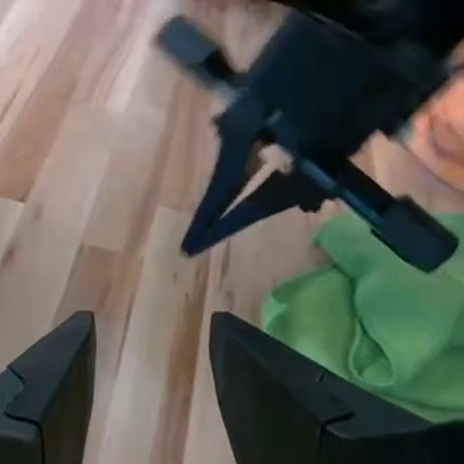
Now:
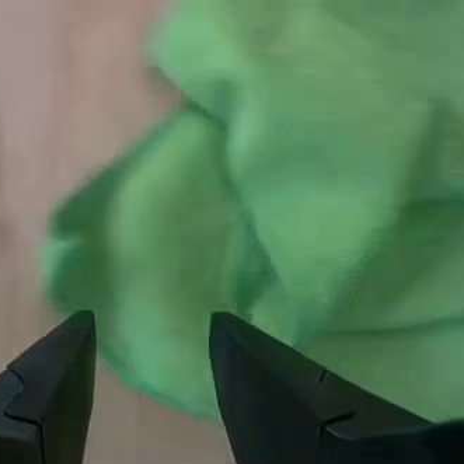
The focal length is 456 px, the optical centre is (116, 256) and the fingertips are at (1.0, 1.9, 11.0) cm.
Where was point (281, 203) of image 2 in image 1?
[386, 322]
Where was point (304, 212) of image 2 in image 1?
[400, 328]
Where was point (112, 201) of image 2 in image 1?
[295, 296]
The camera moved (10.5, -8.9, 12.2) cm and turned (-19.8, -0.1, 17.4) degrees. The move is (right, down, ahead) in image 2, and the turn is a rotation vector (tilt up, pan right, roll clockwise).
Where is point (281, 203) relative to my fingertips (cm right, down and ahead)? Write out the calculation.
Same point in image 1: (386, 322)
Lens distortion: small
With the camera's turn undone = (386, 322) rotated by (19.8, 0.1, -17.4) degrees = (382, 76)
Disparity in y = 76 - 203 = -127 px
Pixels from centre = 76 - 256 = -180 px
Depth = (focal length * move down - pixels from centre * move ahead) / disparity = (456 * (-8.9) - (-180) * 12.2) / (-127) = (-4058.4 - (-2196)) / (-127) = -1862.4 / (-127) = 14.7 cm
Right of the camera = (x - centre x) * depth / focal length = (281 - 116) * 14.7 / 456 = 5.3 cm
Down from the camera = (y - centre y) * depth / focal length = (203 - 256) * 14.7 / 456 = -1.7 cm
Offset = (right, down, depth) - fingertips = (5.3, -1.7, 14.7) - (1.0, 1.9, 11.0) = (4.3, -3.6, 3.7) cm
Is that point where the fingertips would close? no
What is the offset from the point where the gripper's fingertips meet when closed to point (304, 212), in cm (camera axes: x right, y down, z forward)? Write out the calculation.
Same point in image 1: (400, 328)
Lens distortion: small
With the camera's turn undone = (400, 328) rotated by (19.8, 0.1, -17.4) degrees = (397, 78)
Disparity in y = 78 - 212 = -134 px
Pixels from centre = 78 - 256 = -178 px
Depth = (focal length * move down - pixels from centre * move ahead) / disparity = (456 * (-8.9) - (-178) * 12.2) / (-134) = (-4058.4 - (-2171.6)) / (-134) = -1886.8 / (-134) = 14.1 cm
Right of the camera = (x - centre x) * depth / focal length = (304 - 116) * 14.1 / 456 = 5.8 cm
Down from the camera = (y - centre y) * depth / focal length = (212 - 256) * 14.1 / 456 = -1.4 cm
Offset = (right, down, depth) - fingertips = (5.8, -1.4, 14.1) - (1.0, 1.9, 11.0) = (4.8, -3.3, 3.1) cm
Is that point where the fingertips would close? no
